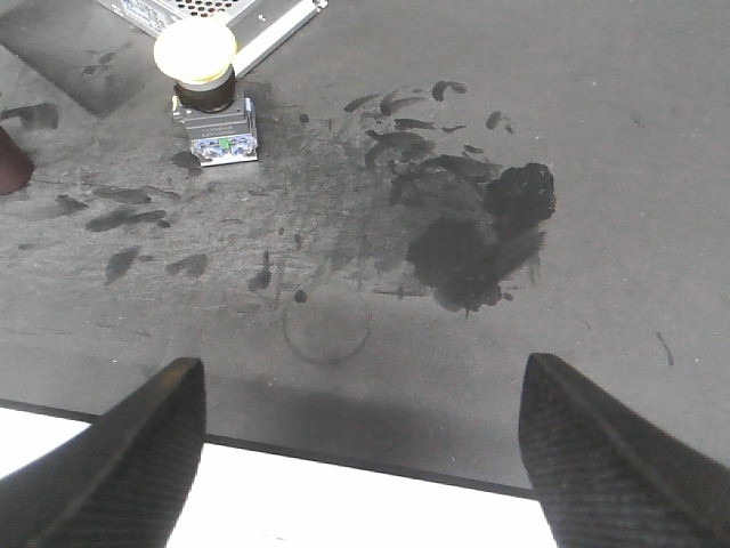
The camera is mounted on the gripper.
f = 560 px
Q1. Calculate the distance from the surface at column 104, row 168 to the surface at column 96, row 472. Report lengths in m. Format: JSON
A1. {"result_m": 0.291}

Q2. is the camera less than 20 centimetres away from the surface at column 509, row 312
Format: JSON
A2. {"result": false}

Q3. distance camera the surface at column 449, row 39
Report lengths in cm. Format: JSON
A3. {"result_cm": 38.1}

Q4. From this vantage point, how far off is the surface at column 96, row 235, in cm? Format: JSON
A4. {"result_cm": 30.9}

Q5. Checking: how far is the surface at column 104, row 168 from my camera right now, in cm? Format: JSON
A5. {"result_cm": 33.0}

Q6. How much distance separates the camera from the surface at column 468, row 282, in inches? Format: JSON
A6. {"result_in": 11.7}

